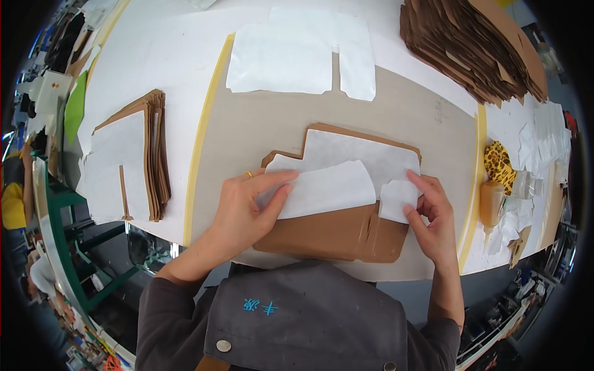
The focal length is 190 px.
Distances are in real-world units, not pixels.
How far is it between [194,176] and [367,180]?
25.2cm

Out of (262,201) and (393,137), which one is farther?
(393,137)

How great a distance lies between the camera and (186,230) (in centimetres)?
27.3

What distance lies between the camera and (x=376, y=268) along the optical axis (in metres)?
0.278

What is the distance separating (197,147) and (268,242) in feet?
0.599

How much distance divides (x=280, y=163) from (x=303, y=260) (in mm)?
150

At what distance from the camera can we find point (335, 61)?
25.2cm

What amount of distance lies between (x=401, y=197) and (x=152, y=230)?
42.5cm

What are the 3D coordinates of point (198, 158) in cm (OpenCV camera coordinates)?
(-14.6, -3.6, 26.6)

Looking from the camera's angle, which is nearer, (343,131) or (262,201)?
(262,201)

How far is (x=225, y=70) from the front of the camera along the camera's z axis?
0.253 metres

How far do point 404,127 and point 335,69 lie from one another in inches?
5.68

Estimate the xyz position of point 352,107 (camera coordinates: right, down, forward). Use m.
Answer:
(0.089, -0.112, 0.263)

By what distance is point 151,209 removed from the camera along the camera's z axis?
24.0 centimetres

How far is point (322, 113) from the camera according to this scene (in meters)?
0.264

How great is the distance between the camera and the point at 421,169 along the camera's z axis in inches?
10.22

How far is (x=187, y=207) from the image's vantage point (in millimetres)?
271

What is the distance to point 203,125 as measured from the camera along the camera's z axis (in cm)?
26.2

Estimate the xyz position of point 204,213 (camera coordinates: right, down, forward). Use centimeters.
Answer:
(-13.8, 5.0, 27.2)

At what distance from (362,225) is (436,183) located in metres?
0.132
